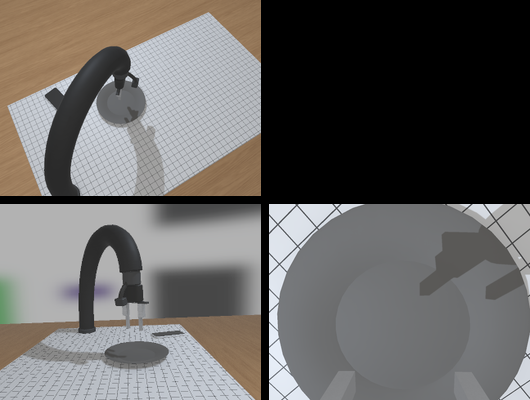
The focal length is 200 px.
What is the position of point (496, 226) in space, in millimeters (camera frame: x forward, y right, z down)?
(174, 86, -66)

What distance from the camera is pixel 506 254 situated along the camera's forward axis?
0.16 m

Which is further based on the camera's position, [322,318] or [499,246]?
[322,318]

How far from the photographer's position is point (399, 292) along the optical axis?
183 mm

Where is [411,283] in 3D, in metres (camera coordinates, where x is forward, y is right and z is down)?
(0.181, 0.012, -0.017)

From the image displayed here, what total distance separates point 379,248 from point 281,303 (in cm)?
9.9

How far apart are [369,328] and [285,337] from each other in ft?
0.25

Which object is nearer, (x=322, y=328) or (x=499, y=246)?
(x=499, y=246)

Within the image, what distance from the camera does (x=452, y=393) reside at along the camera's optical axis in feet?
0.64

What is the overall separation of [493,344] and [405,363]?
0.09 meters

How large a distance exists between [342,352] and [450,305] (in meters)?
0.12

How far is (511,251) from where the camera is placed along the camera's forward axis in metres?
0.18

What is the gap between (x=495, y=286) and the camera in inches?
6.75

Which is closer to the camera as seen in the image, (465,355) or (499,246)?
(499,246)

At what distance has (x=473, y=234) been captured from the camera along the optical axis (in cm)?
16.1

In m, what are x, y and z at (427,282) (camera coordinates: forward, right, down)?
(0.181, 0.026, -0.018)

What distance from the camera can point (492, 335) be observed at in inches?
7.18

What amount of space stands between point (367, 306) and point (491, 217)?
0.14m

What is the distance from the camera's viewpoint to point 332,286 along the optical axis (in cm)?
18.0

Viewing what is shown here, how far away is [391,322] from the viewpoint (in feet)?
0.62

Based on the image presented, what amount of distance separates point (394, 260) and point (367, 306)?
0.163 feet
